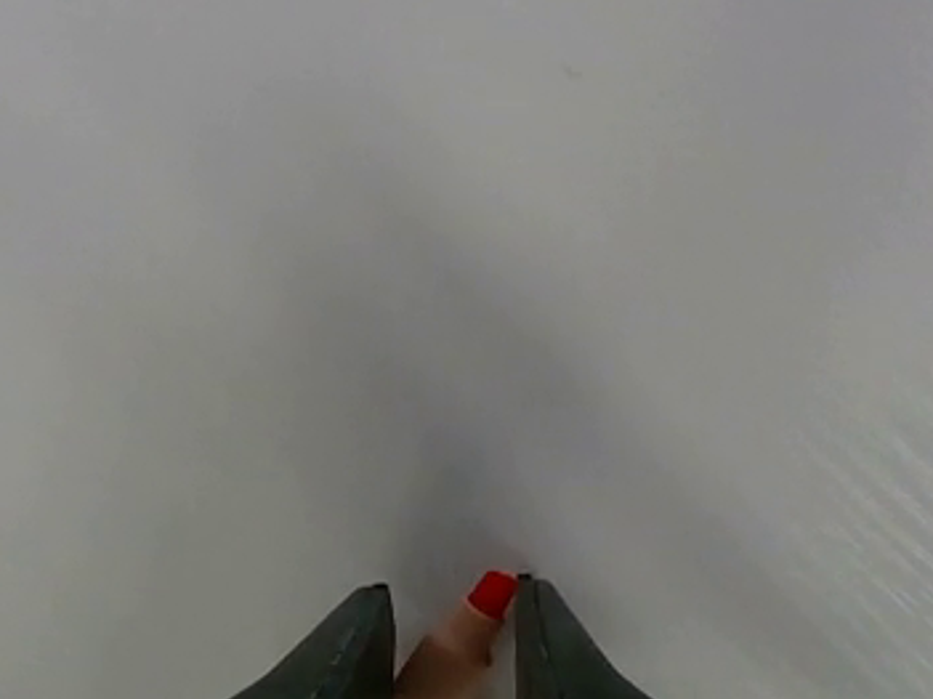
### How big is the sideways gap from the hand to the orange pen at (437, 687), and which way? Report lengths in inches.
0.1 inches left.

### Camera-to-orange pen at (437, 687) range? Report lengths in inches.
5.9 inches.

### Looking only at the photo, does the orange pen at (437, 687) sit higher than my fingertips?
No.

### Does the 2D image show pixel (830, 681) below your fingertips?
Yes.

